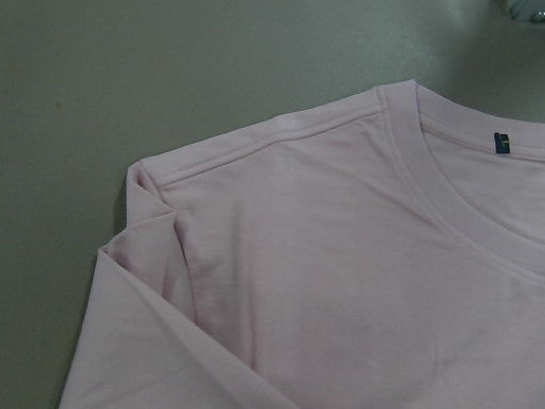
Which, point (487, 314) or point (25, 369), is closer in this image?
point (25, 369)

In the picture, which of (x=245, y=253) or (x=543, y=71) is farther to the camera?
(x=543, y=71)

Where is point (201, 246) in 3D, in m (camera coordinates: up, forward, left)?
(-0.020, 0.231, 0.033)

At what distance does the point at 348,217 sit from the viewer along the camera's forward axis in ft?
0.80

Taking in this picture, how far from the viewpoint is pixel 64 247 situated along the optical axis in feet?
0.73

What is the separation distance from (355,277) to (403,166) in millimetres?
66

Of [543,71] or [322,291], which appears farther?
[543,71]

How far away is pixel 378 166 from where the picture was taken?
0.837ft

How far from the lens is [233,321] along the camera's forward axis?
221mm

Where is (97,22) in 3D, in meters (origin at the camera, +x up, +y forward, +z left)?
(0.096, 0.259, 0.092)

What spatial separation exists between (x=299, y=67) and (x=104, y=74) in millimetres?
102

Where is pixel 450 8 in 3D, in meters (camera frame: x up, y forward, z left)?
(0.118, 0.291, -0.108)

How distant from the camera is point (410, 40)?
28.2cm

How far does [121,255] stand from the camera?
22.5cm

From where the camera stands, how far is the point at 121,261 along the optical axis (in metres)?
0.22

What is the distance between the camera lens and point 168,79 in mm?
255

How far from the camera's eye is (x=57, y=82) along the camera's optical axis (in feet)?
0.81

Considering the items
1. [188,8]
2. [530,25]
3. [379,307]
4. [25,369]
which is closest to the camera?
[25,369]

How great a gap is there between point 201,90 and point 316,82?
0.204 ft

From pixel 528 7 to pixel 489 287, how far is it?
6.64 inches

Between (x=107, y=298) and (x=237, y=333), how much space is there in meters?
0.06

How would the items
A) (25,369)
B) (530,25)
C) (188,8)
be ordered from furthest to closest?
(530,25) → (188,8) → (25,369)

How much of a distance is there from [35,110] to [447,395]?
0.24m
